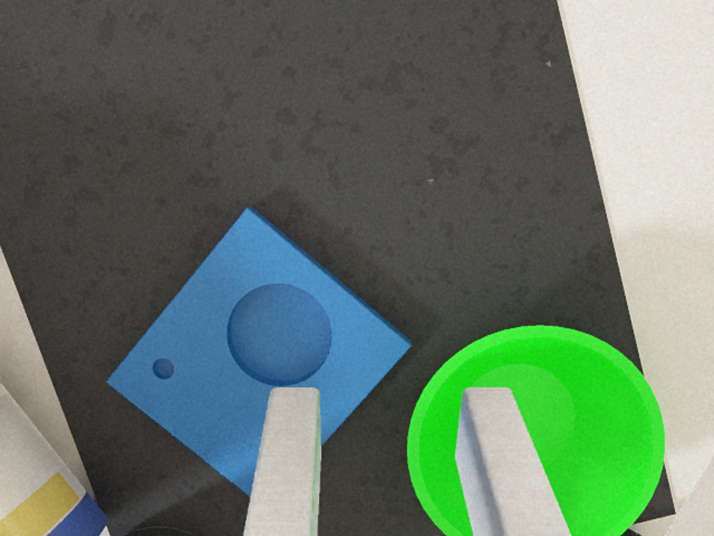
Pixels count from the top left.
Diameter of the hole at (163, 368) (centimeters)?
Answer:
0.9
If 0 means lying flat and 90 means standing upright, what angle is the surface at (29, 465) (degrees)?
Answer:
85
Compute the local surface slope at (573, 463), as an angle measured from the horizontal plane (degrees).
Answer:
52
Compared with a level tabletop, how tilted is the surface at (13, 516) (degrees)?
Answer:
61
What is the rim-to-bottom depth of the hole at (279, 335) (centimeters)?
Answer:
0.7
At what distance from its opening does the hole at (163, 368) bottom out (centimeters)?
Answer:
0.4
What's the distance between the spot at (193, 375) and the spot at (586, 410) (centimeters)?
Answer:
16.4
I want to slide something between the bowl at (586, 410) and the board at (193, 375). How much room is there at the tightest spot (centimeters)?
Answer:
1.9
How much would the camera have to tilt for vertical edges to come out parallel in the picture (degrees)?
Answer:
81
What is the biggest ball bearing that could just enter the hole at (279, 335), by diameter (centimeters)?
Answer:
4.4
